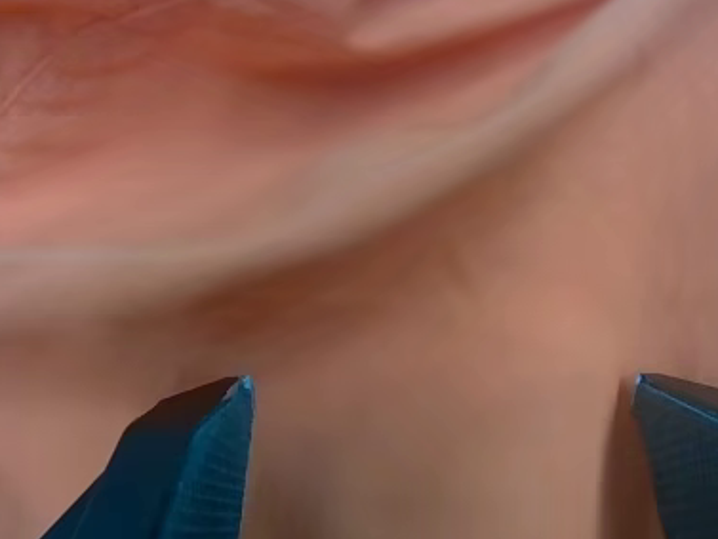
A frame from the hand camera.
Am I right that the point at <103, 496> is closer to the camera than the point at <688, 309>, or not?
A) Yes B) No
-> A
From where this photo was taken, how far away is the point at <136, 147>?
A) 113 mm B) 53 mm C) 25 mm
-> A
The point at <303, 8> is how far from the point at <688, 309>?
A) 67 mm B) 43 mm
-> A
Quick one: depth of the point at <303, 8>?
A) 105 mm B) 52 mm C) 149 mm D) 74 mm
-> A
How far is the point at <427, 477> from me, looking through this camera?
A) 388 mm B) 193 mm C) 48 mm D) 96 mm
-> D
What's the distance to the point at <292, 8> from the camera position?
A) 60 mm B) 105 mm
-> B
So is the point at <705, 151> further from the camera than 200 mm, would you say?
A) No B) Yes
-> A
